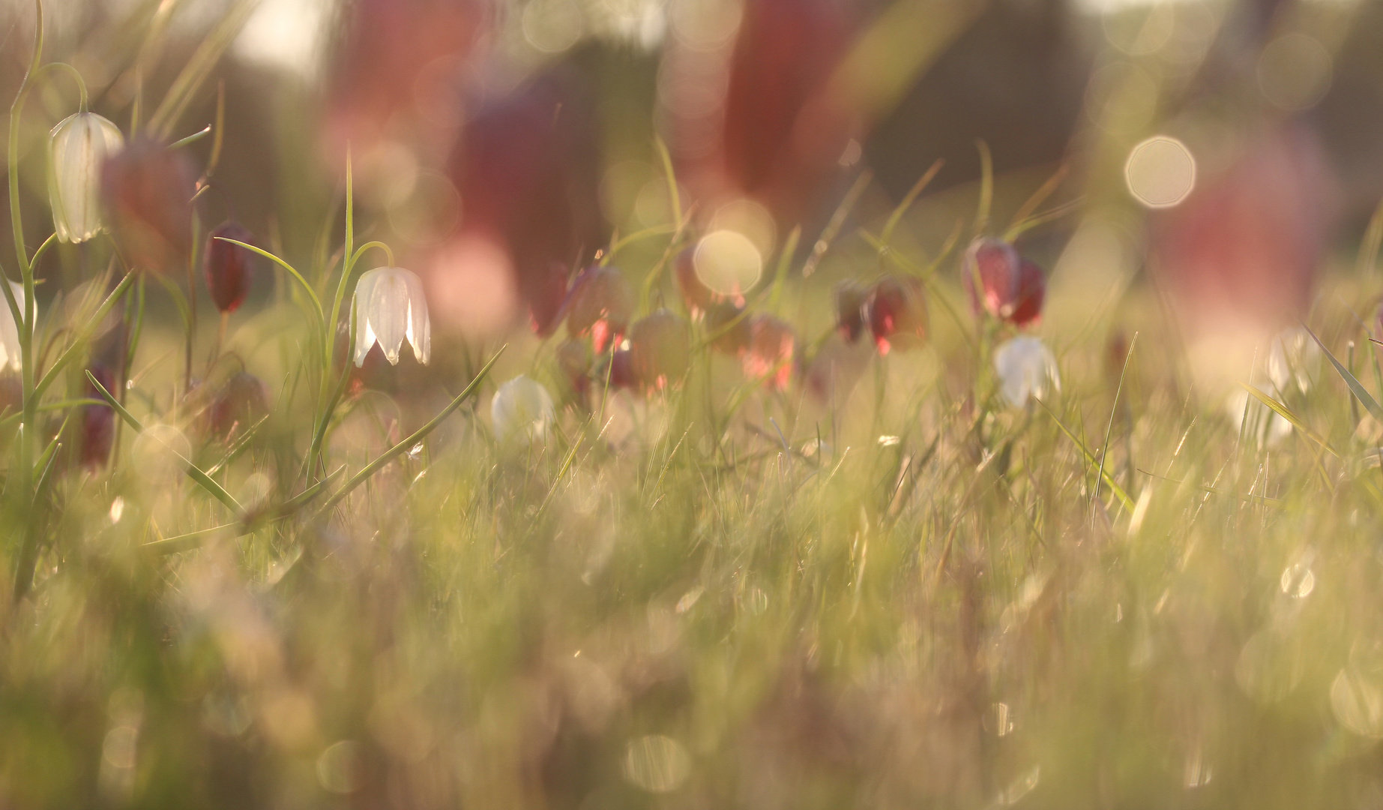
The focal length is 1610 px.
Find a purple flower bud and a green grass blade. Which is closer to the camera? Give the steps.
Purple flower bud: pixel (229, 265), depth ≈ 53.5 cm
Green grass blade: pixel (186, 461), depth ≈ 43.2 cm
Depths: 43.2 < 53.5
Closer: green grass blade
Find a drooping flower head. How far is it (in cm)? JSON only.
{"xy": [150, 204], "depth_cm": 45.8}
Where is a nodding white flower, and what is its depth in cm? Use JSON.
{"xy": [79, 173], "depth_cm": 47.4}
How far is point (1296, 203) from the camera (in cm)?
57.6
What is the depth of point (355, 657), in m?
0.371
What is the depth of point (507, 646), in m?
0.377
